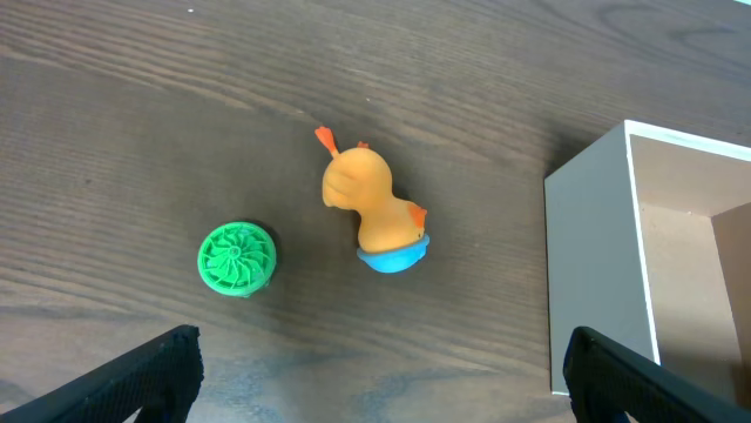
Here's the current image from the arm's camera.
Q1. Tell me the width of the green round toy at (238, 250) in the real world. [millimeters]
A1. 51 mm

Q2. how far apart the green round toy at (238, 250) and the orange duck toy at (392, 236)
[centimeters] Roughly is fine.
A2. 11 cm

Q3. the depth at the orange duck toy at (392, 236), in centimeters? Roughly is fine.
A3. 27 cm

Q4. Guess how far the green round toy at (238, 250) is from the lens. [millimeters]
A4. 260 mm

